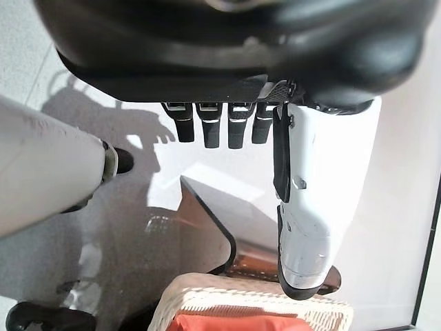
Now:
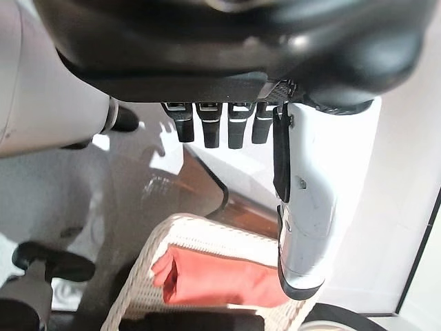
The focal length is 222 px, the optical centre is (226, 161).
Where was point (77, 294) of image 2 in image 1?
out of view
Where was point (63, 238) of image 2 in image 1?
[60, 295]
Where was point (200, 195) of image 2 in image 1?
[201, 229]
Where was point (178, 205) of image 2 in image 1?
[180, 242]
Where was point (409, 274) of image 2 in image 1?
[420, 282]
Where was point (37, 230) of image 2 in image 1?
[31, 289]
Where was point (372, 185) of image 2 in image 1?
[372, 197]
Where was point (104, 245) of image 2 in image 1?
[103, 296]
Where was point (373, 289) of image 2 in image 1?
[387, 303]
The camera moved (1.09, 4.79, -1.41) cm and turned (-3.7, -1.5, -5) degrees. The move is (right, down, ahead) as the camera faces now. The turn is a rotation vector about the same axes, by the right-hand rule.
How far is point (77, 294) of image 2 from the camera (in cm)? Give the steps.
In image 1: out of view, so can't triangulate
Estimated depth ≈ 56.3 cm
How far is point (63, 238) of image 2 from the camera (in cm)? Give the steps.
In image 1: (60, 295)
Lens distortion: small
With the camera's turn undone = (60, 295) rotated by (3.7, 1.5, 5) degrees = (64, 260)
Parallax in y = 260 - 238 = 22 px
Pixels from centre = 260 - 161 = 99 px
Depth = (focal length · move down - pixels from centre · move ahead) / parallax = (222 · 4.79 - 99 · (-1.41)) / 22 = (1063.38 - (-139.59)) / 22 = 1202.97 / 22 = 54.7 cm
